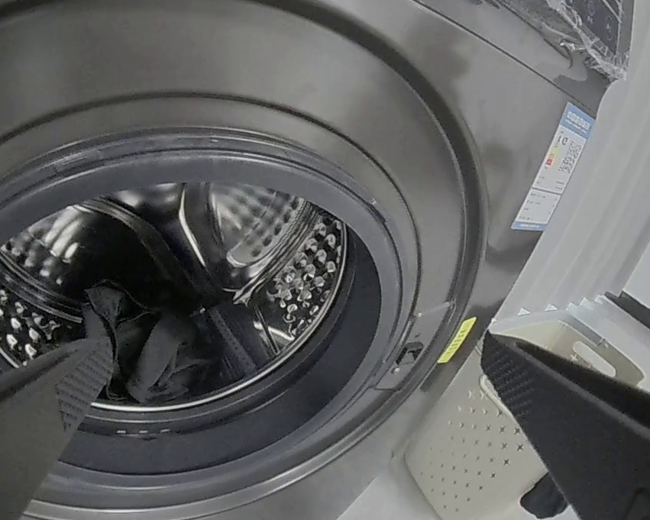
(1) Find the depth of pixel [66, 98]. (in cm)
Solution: 13.2
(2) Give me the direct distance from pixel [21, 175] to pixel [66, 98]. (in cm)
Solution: 4.0
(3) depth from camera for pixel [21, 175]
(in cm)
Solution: 13.9
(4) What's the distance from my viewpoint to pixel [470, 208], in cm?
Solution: 28.3
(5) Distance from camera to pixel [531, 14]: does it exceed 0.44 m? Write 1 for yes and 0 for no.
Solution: 0
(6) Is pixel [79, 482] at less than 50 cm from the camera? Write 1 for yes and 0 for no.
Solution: 1
